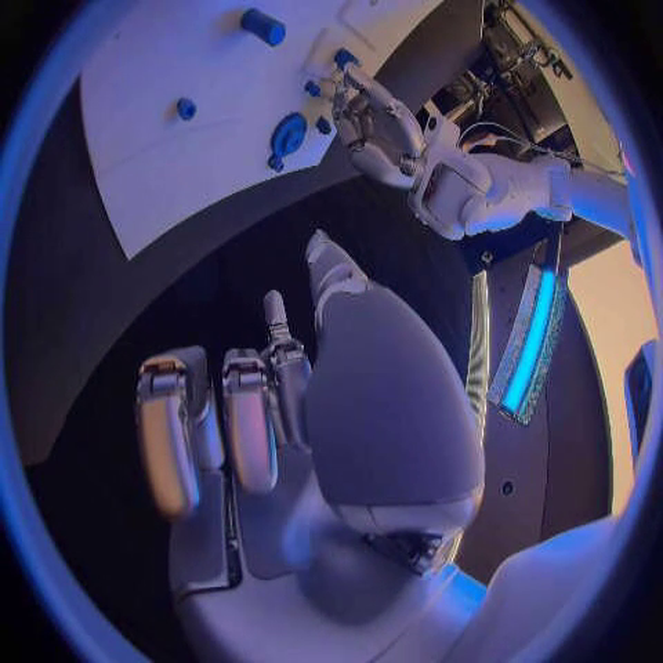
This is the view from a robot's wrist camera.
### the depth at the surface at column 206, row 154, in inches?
Depth: 5.7 in.

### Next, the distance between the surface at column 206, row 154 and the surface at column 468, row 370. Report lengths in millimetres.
Looks like 2008 mm.

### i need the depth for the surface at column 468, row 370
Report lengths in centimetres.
I'd say 143.0 cm.

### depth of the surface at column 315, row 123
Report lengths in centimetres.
Roughly 23.7 cm.

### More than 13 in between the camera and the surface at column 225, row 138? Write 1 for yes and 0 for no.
0

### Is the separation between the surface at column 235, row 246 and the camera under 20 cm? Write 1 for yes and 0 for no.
0

